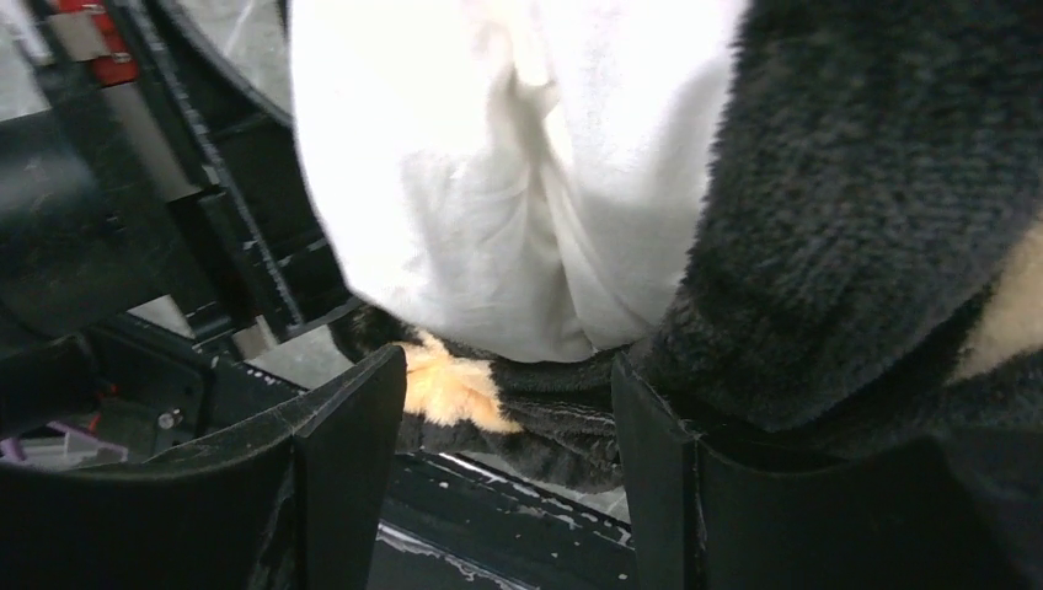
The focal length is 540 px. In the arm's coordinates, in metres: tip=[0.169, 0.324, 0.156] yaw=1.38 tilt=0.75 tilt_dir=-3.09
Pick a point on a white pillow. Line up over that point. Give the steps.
White pillow: pixel (493, 183)
Where the gripper would land: (510, 359)
Error right in the image: about 0.004 m
Error up in the image: about 0.047 m
Image right, in the arm's axes = (cos(yaw), sin(yaw)) = (cos(1.38), sin(1.38)) = (0.190, 0.982)
Image up, in the arm's axes = (-sin(yaw), cos(yaw)) = (-0.982, 0.190)
Move = error right * image right + error up * image up = 0.004 * (0.190, 0.982) + 0.047 * (-0.982, 0.190) = (-0.045, 0.013) m
Goal = tip + move = (0.169, 0.324) + (-0.045, 0.013) = (0.124, 0.337) m
Distance to move = sqrt((-0.045)^2 + 0.013^2) = 0.047 m
Already lined up (within 0.02 m)? 0.047 >= 0.02, so no
